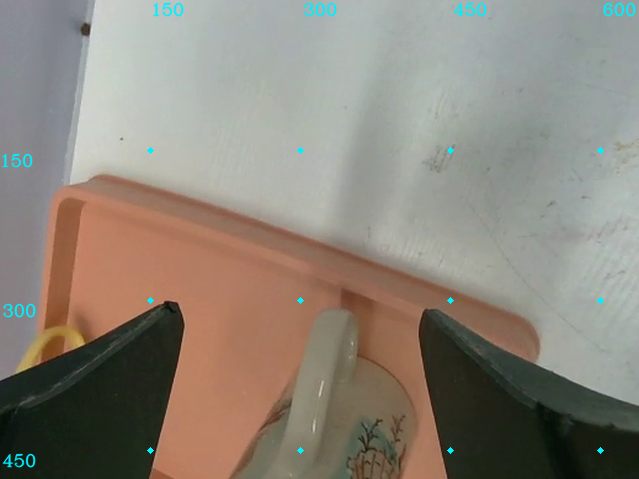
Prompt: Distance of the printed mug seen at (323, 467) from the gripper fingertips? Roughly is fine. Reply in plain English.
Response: Distance from the fingertips to the printed mug seen at (323, 467): 0.10 m.

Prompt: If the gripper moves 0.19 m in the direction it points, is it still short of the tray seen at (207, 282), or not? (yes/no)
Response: no

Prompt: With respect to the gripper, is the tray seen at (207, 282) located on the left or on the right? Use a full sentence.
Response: The side of the gripper that the tray seen at (207, 282) is on is the left.

